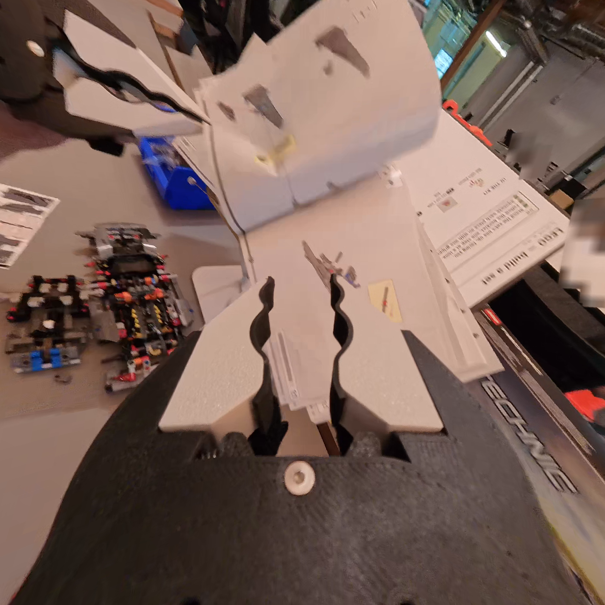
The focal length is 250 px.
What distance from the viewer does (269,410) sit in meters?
0.076

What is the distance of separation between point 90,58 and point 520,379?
45.1 cm

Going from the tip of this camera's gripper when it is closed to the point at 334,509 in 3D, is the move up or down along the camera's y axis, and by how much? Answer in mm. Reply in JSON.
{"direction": "down", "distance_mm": 52}

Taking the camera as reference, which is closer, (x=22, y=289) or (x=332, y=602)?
(x=332, y=602)

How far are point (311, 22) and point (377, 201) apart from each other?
0.161 metres

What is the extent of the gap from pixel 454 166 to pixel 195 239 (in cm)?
45.4

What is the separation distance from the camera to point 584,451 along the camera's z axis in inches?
8.84

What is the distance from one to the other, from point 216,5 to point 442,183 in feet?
15.455

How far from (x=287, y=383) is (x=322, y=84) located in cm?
28.2

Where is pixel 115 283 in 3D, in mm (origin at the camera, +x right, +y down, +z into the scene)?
(-270, -27, 366)

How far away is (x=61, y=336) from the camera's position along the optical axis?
31.5cm

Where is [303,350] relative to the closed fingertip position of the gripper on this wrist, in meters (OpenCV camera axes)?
(0.001, 0.067, 0.123)

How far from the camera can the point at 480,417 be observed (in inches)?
2.55

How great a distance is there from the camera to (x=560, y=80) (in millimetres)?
4799

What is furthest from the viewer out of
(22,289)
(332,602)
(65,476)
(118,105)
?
(22,289)

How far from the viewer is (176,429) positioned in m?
0.062

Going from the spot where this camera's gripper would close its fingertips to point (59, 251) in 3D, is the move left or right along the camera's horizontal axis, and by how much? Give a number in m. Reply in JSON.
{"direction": "left", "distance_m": 0.369}

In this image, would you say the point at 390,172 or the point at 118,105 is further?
the point at 390,172

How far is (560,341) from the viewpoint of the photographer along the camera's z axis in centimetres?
68.2

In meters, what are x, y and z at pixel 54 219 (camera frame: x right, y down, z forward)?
(-0.401, -0.135, 0.410)

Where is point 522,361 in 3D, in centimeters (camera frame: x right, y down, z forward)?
(23.5, 6.3, 27.1)

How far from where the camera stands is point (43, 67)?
17.5 centimetres

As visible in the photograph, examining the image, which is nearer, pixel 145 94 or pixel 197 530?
pixel 197 530

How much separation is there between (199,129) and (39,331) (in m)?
0.308

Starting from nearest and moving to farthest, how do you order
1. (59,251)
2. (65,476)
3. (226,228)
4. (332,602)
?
1. (332,602)
2. (65,476)
3. (59,251)
4. (226,228)

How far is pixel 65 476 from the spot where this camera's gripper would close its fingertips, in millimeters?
331

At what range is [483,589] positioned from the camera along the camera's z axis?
38mm
